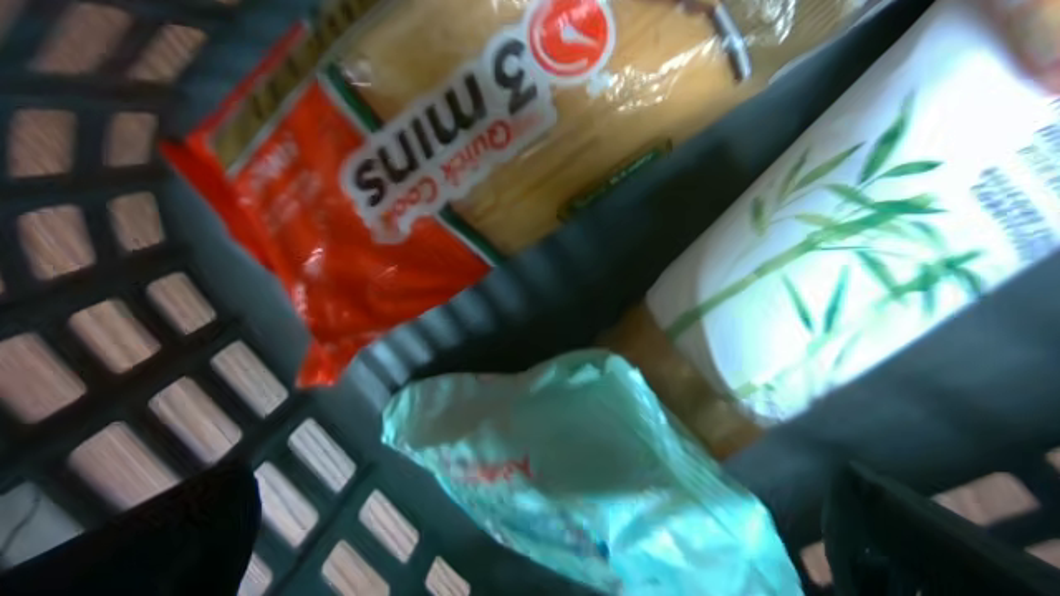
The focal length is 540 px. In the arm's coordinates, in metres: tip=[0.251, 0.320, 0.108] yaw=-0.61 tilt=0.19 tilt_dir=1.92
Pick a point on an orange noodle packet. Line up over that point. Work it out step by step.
Orange noodle packet: pixel (414, 149)
Where the gripper would land: (573, 312)
Gap right in the picture ≈ -0.036 m
Gap up in the picture ≈ 0.054 m
Picture right, in the arm's axes = (cos(yaw), sin(yaw)) = (cos(-0.61), sin(-0.61)) = (0.820, -0.573)
Picture up, in the arm's axes = (-sin(yaw), cos(yaw)) = (0.573, 0.820)
Move = gap right * picture right + gap up * picture up = -0.036 * (0.820, -0.573) + 0.054 * (0.573, 0.820) = (0.001, 0.065) m
New position = tip + move = (0.251, 0.320) + (0.001, 0.065) = (0.252, 0.385) m
Length of the move = sqrt(0.001^2 + 0.065^2) = 0.065 m
Lined up to begin with (within 0.02 m)? 0.065 >= 0.02, so no
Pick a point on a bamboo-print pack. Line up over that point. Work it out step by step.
Bamboo-print pack: pixel (845, 249)
Where the gripper would land: (573, 312)
Gap right in the picture ≈ 0.064 m
Gap up in the picture ≈ 0.034 m
Picture right, in the arm's axes = (cos(yaw), sin(yaw)) = (cos(-0.61), sin(-0.61)) = (0.820, -0.573)
Picture up, in the arm's axes = (-sin(yaw), cos(yaw)) = (0.573, 0.820)
Move = gap right * picture right + gap up * picture up = 0.064 * (0.820, -0.573) + 0.034 * (0.573, 0.820) = (0.072, -0.009) m
New position = tip + move = (0.251, 0.320) + (0.072, -0.009) = (0.323, 0.311) m
Length of the move = sqrt(0.072^2 + (-0.009)^2) = 0.073 m
Lined up to begin with (within 0.02 m)? 0.073 >= 0.02, so no
